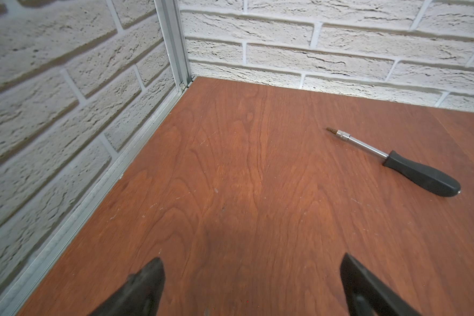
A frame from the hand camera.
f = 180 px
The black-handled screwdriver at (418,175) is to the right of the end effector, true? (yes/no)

Yes.

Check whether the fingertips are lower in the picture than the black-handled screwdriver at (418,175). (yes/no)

Yes.

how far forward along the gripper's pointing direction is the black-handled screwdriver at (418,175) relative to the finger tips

150 mm.

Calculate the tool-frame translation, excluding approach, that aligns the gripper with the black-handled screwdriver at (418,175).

228 mm right, 42 mm down.

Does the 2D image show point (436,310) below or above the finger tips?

Below.

